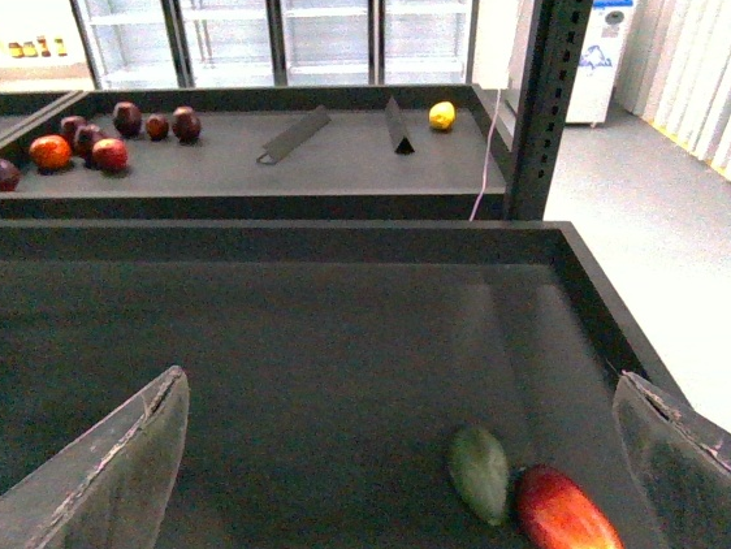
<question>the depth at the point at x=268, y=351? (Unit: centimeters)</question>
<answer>The camera sees the point at x=268, y=351 at a depth of 68.8 cm.</answer>
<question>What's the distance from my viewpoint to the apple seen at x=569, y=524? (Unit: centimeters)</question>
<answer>The camera sees the apple seen at x=569, y=524 at a depth of 43.3 cm.</answer>
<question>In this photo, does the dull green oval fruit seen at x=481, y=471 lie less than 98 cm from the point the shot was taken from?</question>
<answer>Yes</answer>
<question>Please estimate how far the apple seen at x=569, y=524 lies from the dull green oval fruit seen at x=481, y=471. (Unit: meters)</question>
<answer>The distance of the apple seen at x=569, y=524 from the dull green oval fruit seen at x=481, y=471 is about 0.084 m.</answer>
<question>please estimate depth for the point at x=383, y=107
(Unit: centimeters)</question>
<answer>The z-distance from the camera to the point at x=383, y=107 is 153.3 cm.</answer>
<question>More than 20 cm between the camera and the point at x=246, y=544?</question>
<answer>Yes</answer>
